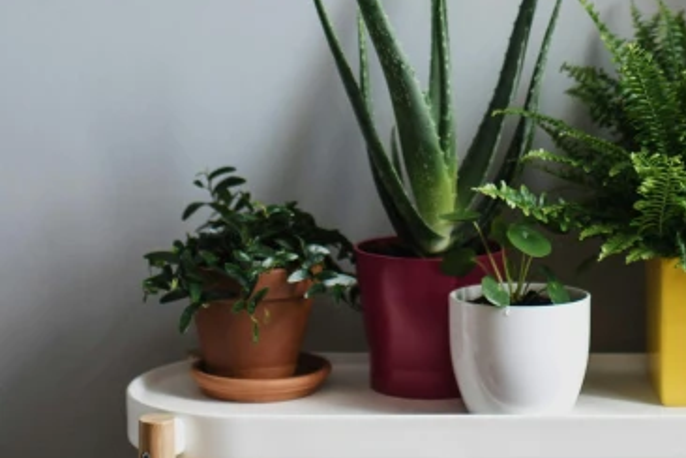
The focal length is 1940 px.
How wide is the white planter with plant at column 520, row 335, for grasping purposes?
roughly 0.12 meters
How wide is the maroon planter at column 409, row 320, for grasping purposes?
roughly 0.12 meters
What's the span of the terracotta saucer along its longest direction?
About 0.11 meters.
